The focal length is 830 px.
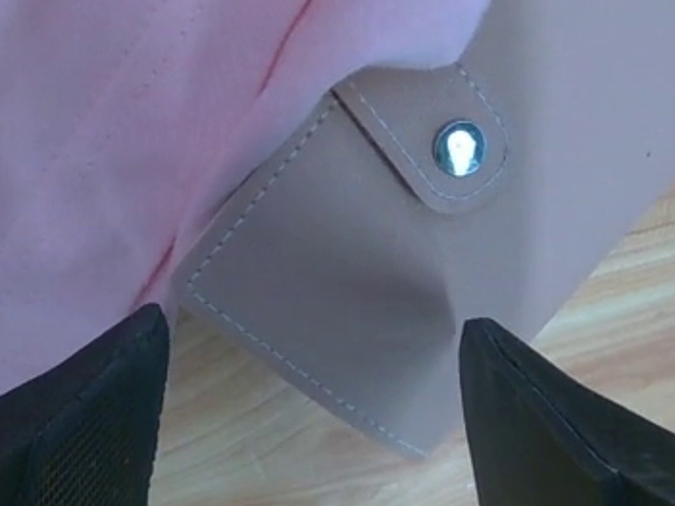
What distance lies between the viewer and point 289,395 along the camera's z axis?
0.18 metres

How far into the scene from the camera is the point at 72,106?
0.455 ft

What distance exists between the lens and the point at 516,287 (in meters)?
0.16

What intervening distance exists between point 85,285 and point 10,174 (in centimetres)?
2.3

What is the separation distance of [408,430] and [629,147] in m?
0.07

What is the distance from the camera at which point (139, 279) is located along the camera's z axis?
0.488 feet

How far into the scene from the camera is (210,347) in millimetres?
171

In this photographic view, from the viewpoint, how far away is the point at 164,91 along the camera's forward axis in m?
0.14

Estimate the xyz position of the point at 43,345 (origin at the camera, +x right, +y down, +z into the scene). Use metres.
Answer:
(-0.053, 0.017, 0.149)

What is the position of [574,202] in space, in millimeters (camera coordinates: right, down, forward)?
(45, -10, 161)

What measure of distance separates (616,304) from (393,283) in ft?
0.24

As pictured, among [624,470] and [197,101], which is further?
[197,101]

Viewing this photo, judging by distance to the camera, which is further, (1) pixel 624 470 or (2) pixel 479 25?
(2) pixel 479 25

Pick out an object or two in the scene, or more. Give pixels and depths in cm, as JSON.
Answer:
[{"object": "card holder", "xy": [564, 135], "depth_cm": 15.4}, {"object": "pink cloth", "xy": [124, 20], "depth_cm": 13.6}]

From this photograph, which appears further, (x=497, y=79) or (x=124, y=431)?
(x=497, y=79)

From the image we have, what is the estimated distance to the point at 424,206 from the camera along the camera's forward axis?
0.15 m

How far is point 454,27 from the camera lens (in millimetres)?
129
